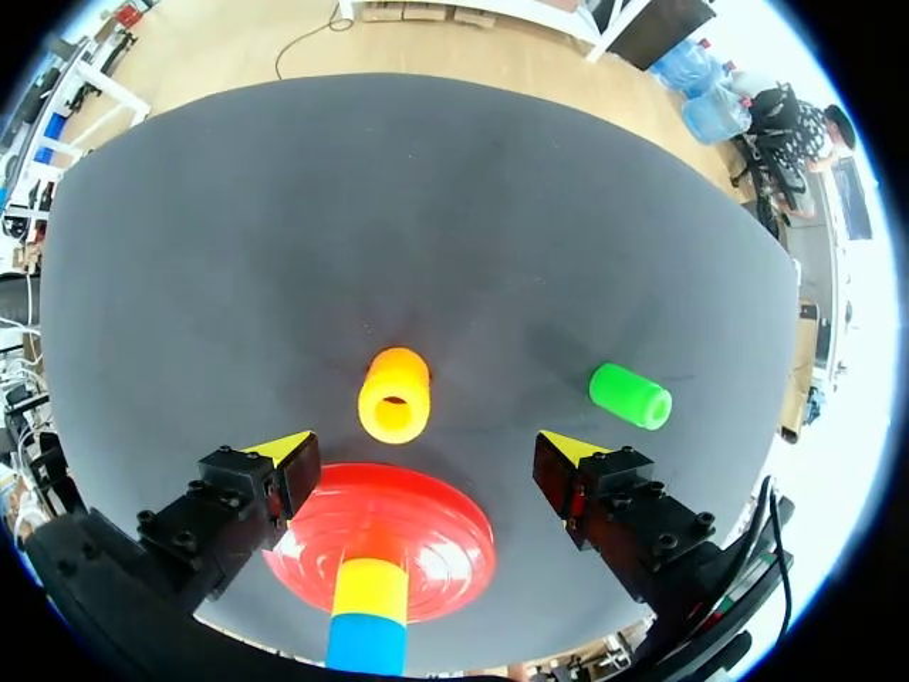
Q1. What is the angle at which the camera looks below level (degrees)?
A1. 79°.

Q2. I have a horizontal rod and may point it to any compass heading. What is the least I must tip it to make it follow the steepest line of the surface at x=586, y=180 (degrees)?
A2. 0°.

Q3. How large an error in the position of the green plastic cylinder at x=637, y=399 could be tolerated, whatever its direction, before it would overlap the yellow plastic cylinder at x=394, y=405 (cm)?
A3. 10.0 cm.

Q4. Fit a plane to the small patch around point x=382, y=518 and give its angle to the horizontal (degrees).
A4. 4°.

